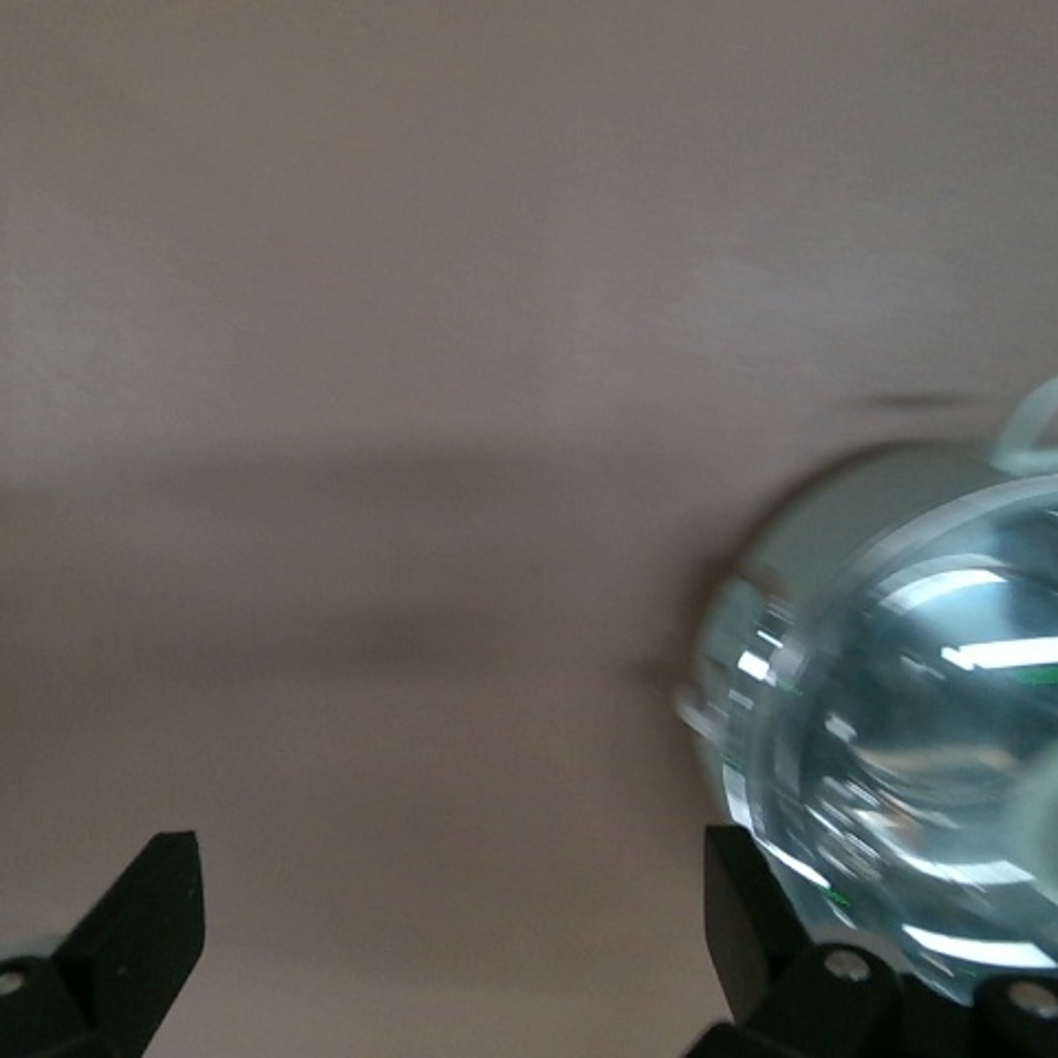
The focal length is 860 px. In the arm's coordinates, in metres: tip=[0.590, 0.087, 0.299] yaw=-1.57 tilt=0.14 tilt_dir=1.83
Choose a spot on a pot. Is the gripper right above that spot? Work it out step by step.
Pot: pixel (948, 704)
Going straight down, the gripper lands at: (560, 559)
Error right in the image: about 0.187 m
Error up in the image: about -0.060 m
Image right, in the arm's axes = (cos(yaw), sin(yaw)) = (cos(-1.57), sin(-1.57)) = (0.001, -1.000)
Image up, in the arm's axes = (-sin(yaw), cos(yaw)) = (1.000, 0.001)
Move = error right * image right + error up * image up = 0.187 * (0.001, -1.000) + (-0.060) * (1.000, 0.001) = (-0.060, -0.187) m
Target = tip + move = (0.590, 0.087) + (-0.060, -0.187) = (0.530, -0.100) m
Distance to move = sqrt((-0.060)^2 + (-0.187)^2) = 0.196 m
Lined up (within 0.02 m)? 0.196 >= 0.02, so no
